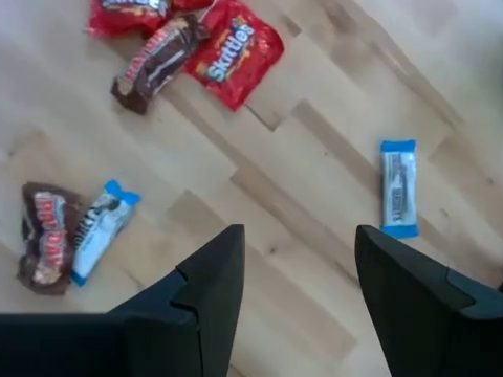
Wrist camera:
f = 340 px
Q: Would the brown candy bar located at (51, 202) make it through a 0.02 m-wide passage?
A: No.
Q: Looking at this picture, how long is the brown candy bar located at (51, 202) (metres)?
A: 0.08 m.
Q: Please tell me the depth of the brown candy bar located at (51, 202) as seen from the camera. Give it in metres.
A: 0.26 m.
